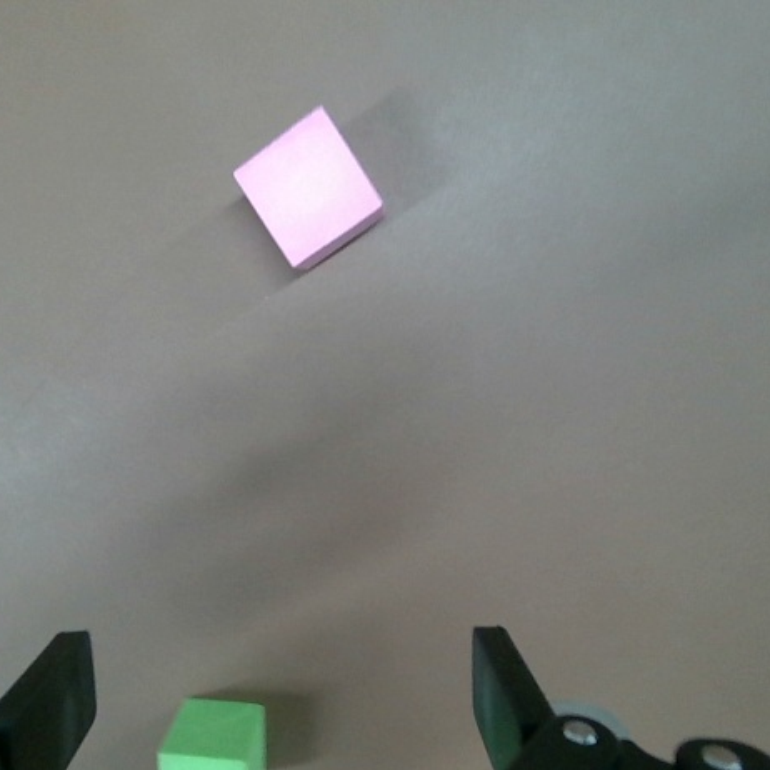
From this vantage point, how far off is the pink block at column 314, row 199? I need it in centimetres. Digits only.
34.4
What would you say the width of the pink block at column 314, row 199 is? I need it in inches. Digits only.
2.3
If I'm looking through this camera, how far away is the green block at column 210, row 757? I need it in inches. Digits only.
16.7
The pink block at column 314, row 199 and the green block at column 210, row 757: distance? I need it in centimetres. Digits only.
35.9
